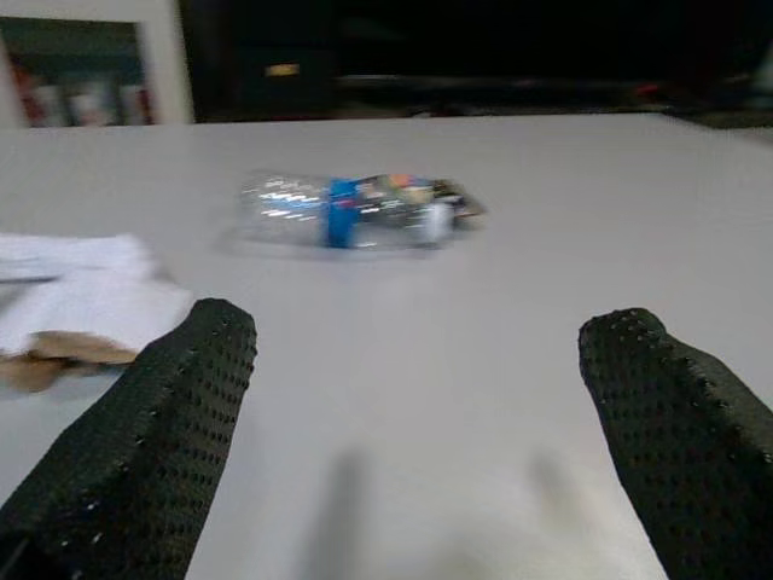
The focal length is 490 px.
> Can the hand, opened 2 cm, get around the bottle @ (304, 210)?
no
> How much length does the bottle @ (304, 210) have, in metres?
0.154 m
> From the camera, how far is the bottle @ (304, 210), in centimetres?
34.1 cm
